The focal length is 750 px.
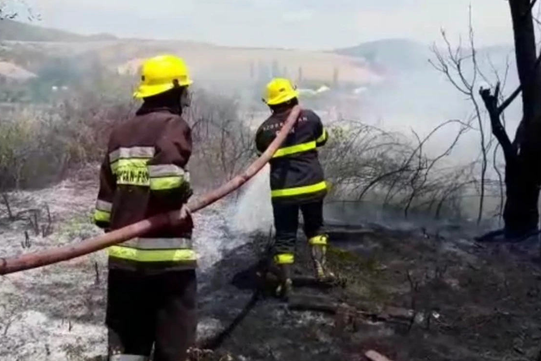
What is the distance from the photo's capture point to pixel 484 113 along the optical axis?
987cm

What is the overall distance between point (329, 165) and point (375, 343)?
4427 millimetres

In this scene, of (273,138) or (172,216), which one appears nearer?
(172,216)

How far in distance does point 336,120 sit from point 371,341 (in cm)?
551

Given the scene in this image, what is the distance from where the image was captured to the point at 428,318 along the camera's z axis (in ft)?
16.2

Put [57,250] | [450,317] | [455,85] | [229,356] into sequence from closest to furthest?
[57,250], [229,356], [450,317], [455,85]

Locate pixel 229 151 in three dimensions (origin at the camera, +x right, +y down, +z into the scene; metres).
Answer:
(-0.53, -0.38, 9.74)

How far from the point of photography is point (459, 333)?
4.90 metres

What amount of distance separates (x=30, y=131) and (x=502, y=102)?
6341 millimetres

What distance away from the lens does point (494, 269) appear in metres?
6.24

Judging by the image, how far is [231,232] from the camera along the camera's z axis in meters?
7.21

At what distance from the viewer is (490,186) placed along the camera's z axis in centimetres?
936

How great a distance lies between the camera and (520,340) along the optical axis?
189 inches

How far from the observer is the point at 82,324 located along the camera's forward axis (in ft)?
15.9

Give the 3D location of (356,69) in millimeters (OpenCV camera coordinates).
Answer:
(1841, -2383, 15989)

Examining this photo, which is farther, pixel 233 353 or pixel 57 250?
pixel 233 353

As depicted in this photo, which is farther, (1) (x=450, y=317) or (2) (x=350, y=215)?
(2) (x=350, y=215)

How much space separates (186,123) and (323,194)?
2.49 meters

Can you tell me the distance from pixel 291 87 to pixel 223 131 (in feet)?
12.0

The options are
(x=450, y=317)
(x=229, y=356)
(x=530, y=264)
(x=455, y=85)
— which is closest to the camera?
(x=229, y=356)

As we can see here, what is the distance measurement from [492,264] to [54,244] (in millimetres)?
3831

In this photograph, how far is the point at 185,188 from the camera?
3.46 metres

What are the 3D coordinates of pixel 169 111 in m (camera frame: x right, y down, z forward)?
(-0.50, -0.34, 3.70)
